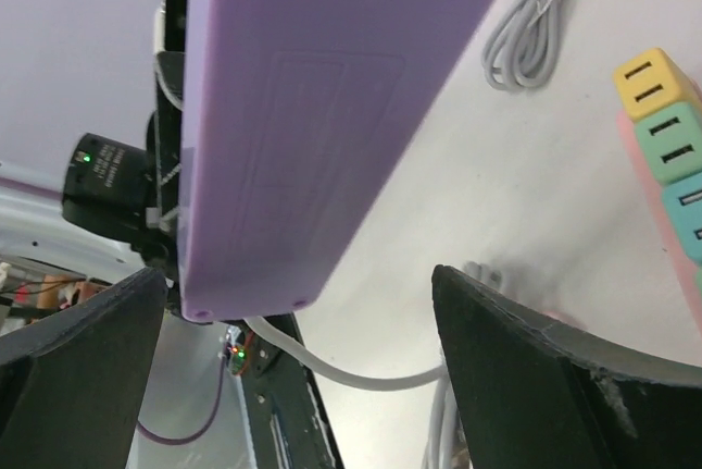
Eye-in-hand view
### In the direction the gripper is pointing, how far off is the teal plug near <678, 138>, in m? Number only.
0.089

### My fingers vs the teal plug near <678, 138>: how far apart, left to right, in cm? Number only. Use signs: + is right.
18.1

